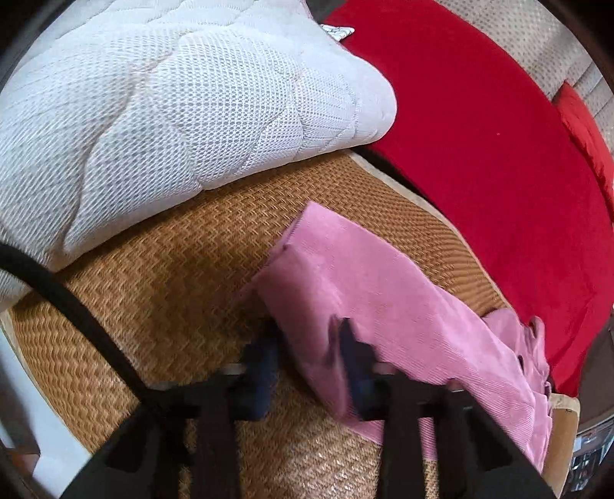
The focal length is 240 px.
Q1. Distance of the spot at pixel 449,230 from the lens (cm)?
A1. 33.1

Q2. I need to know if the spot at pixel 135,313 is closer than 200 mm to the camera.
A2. Yes.

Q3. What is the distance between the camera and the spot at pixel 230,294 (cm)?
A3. 13.5

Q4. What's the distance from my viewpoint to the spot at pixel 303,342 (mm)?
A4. 122

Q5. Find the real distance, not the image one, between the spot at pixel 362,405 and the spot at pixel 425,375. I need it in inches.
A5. 3.4

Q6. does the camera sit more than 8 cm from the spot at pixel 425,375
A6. Yes.

